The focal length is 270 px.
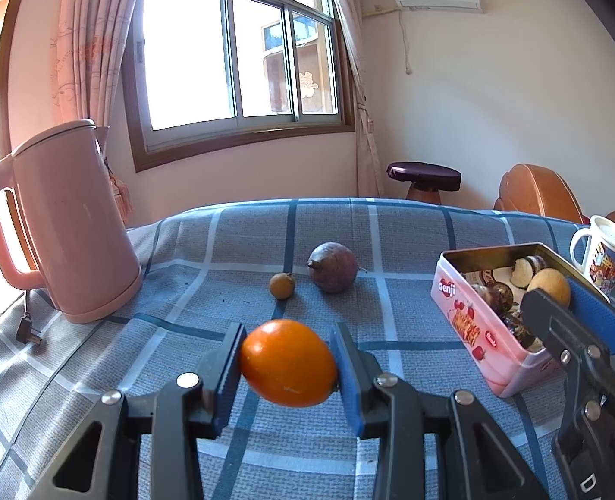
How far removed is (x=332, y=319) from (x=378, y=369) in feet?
0.51

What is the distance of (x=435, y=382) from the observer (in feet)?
0.54

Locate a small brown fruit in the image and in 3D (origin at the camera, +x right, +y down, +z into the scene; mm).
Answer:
(282, 285), at (-25, 36, 260)

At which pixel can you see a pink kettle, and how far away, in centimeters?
(67,223), 19.3 centimeters

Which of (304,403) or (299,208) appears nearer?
(304,403)

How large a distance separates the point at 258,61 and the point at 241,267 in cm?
155.3

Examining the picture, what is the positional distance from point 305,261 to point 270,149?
130.2 cm

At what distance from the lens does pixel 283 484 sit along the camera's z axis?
105 mm

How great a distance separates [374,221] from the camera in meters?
0.33

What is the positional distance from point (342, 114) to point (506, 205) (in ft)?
4.90

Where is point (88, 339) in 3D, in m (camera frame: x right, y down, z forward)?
(-0.233, 0.094, 0.198)

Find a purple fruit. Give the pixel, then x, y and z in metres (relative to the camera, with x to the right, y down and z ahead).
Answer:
(333, 267), at (0.024, 0.017, 0.251)

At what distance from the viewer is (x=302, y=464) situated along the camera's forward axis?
0.12 metres

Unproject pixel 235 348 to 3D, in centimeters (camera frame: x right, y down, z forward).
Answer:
(-2.7, 3.8, 9.4)

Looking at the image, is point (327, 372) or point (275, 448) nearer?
point (327, 372)

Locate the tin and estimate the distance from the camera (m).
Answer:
(468,326), 0.190 m

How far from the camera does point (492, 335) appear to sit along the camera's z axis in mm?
156

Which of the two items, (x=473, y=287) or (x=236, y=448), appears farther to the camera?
(x=473, y=287)

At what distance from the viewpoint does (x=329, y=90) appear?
6.303 ft

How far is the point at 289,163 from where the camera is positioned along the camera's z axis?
1597mm

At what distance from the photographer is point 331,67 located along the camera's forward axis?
1.83 m

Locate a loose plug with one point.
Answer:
[28,335]
